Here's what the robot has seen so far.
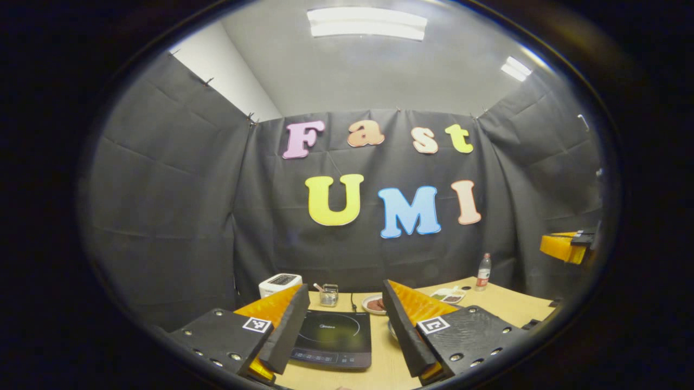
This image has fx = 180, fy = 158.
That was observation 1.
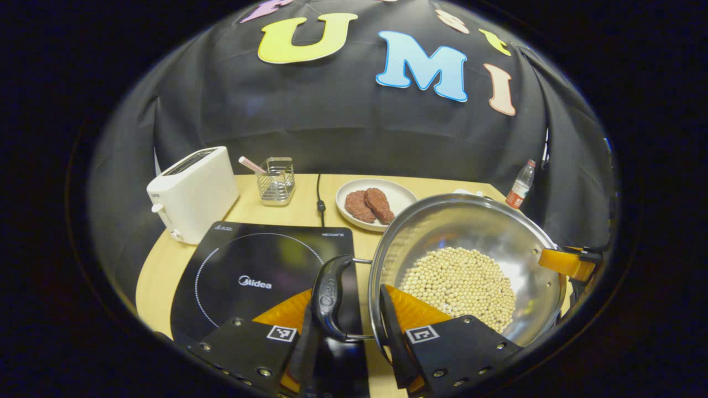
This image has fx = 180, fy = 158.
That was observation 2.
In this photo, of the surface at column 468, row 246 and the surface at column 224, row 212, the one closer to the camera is the surface at column 468, row 246.
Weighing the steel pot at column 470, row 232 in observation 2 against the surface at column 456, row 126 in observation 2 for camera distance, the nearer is the steel pot at column 470, row 232 in observation 2.
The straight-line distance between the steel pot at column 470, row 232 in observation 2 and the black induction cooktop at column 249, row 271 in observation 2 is 33.7 cm.
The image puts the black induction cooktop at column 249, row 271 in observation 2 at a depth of 20.6 cm.
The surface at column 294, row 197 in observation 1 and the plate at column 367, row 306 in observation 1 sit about 81.1 cm from each other.
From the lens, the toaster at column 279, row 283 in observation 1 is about 61.2 cm away.
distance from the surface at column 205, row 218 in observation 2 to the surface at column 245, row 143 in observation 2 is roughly 36.6 cm
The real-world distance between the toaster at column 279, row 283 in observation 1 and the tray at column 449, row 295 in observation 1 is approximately 80.5 cm.
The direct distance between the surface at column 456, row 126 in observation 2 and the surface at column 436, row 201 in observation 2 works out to 58.9 cm.
